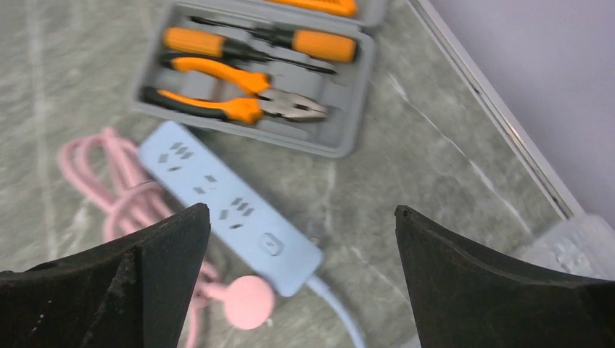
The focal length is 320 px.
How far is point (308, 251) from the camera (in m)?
0.240
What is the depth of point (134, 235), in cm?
10.1
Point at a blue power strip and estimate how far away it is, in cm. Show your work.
Position in the image: (232, 210)
Opposite edges: (150, 135), (308, 279)
Span in the image = √((308 − 150)² + (279 − 135)²) = 214 px
Actual span ≈ 17.3 cm
Distance = focal length × actual span ÷ span in the image = 320 × 17.3 ÷ 214 = 25.9 cm
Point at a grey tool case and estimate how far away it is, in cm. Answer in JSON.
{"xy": [304, 141], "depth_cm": 26.3}
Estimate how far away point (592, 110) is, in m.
0.250
